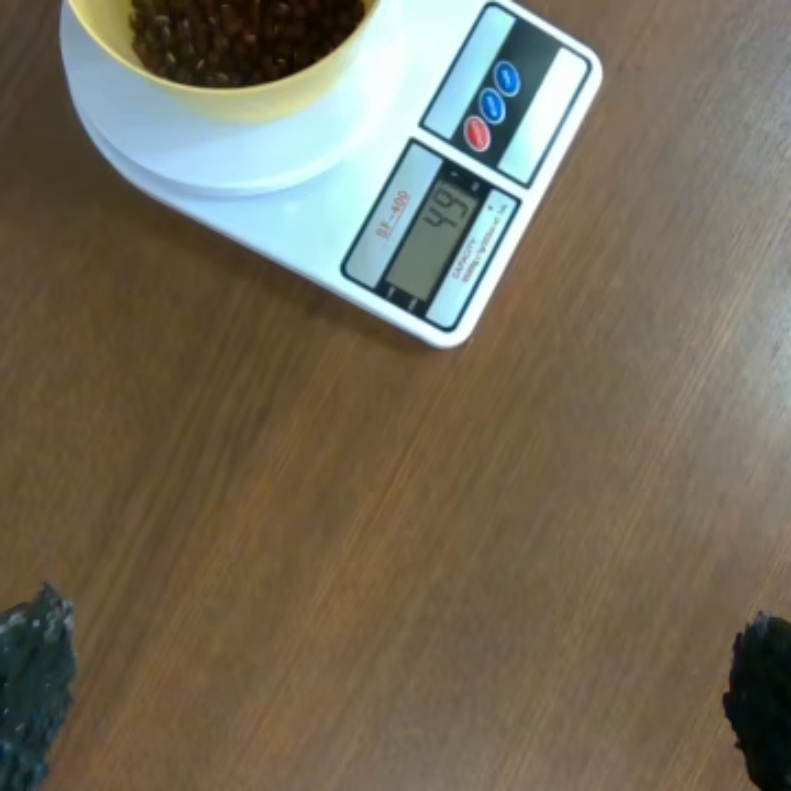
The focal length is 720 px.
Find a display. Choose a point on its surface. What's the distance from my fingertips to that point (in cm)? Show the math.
Where the fingertips would meet: at (407, 650), depth ≈ 9.5 cm
Display: at (449, 207), depth ≈ 30.8 cm
Forward = object depth − fingertip depth = 30.8 − 9.5 = 21.3 cm
Right of the fingertips ≈ 1.6 cm
Down from the fingertips ≈ -11.6 cm
Straight-line distance = √(forward² + right² + down²) = √(21.3² + 1.6² + (-11.6)²) = 24.3 cm
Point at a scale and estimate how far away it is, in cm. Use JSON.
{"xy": [381, 190], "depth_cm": 30.5}
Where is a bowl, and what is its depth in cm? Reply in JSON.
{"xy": [260, 102], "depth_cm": 25.5}
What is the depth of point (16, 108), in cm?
32.9
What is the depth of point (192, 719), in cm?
30.2
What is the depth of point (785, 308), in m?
0.326
